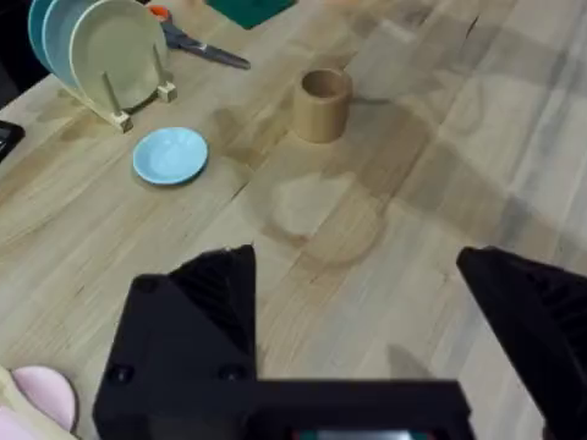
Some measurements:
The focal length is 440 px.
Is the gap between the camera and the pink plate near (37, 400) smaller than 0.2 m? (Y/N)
N

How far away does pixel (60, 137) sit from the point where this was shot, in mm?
approximately 487 mm

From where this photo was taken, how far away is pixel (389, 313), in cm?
approximately 38.3 cm

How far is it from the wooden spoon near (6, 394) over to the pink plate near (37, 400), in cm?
approximately 2.2 cm

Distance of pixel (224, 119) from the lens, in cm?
approximately 50.9 cm

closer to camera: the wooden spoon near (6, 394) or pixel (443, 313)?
the wooden spoon near (6, 394)

